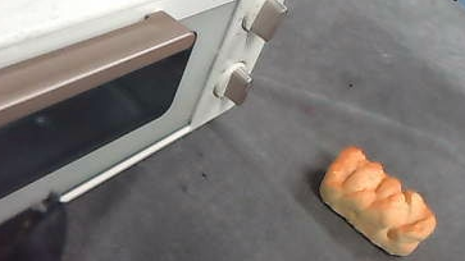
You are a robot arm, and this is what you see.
estimated width of the bread @ (390, 215): 0.06 metres.
object length the bread @ (390, 215): 0.10 metres.
depth at the bread @ (390, 215): 0.50 metres.
